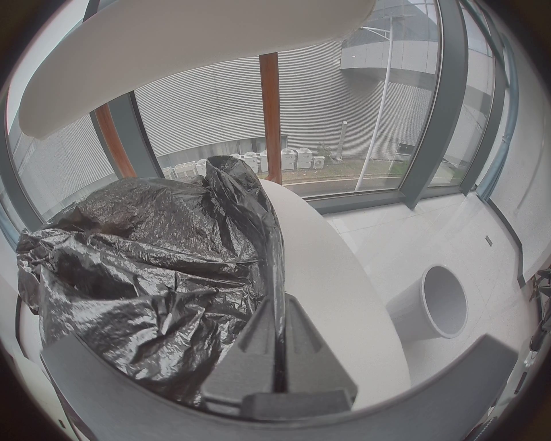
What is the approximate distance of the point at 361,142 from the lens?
1.995 ft

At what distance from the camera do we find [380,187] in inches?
33.21

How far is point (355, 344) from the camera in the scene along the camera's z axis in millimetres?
78

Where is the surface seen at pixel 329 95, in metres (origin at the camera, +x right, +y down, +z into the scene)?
(0.209, -0.479, 0.448)

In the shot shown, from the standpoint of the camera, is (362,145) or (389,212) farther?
(389,212)

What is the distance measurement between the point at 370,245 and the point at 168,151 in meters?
0.980

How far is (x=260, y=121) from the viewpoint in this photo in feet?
1.601

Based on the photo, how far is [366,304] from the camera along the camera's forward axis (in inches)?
4.11

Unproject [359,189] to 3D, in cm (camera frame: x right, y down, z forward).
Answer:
(51.4, -18.8, 82.5)

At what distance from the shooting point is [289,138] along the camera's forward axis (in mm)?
553

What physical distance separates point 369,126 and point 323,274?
29.91 inches

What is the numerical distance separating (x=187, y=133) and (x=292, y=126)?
398 mm

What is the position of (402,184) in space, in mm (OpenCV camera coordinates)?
(907, -257, 844)

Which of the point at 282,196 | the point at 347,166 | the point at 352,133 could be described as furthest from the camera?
the point at 347,166

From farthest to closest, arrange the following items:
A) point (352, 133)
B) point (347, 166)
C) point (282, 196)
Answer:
1. point (347, 166)
2. point (352, 133)
3. point (282, 196)

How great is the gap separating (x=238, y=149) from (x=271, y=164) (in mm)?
352

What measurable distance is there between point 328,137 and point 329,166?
142mm

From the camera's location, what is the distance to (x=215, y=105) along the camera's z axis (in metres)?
0.414

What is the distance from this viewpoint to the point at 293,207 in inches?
7.12

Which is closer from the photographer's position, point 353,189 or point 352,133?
point 352,133

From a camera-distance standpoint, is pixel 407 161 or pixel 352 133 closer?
pixel 352 133

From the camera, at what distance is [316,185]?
74.5 centimetres

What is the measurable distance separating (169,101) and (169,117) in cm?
5.9
